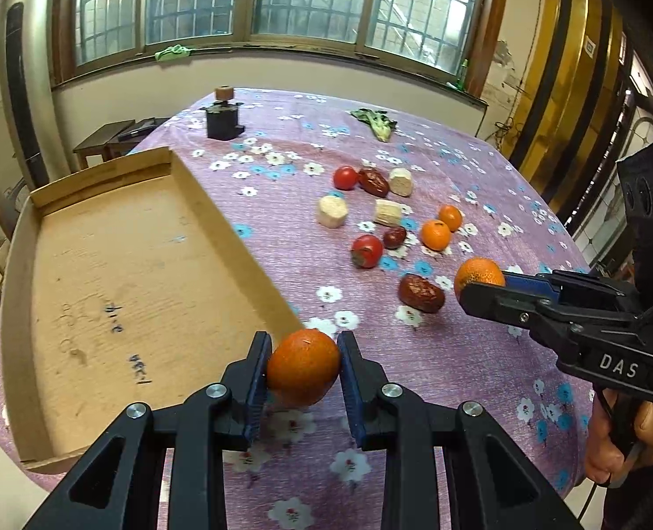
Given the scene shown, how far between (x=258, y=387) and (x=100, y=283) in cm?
18.5

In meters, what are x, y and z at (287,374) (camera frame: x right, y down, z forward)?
(-0.014, 0.040, 0.093)

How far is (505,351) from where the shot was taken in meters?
0.21

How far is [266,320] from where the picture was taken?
18.8 cm

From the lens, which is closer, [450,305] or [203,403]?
[203,403]

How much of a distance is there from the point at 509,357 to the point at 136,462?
28.6 centimetres

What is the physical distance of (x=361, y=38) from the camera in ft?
3.48

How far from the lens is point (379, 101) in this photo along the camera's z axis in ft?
4.05

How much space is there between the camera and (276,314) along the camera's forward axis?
0.18m

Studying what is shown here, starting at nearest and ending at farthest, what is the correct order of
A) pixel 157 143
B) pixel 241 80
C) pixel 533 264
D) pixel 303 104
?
pixel 533 264
pixel 157 143
pixel 303 104
pixel 241 80

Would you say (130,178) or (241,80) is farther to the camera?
(241,80)

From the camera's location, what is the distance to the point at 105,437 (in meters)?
0.04

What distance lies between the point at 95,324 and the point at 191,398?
0.15 m

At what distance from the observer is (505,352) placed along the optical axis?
215 millimetres

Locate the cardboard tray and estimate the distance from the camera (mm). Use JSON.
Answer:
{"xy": [118, 289], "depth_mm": 171}

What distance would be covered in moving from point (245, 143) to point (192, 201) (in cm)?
18.3

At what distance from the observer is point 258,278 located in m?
0.19

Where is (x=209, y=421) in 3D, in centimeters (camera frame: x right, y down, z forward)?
(-3.2, 4.4, 6.1)

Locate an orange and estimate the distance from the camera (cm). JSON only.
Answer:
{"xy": [303, 366], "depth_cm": 9.4}
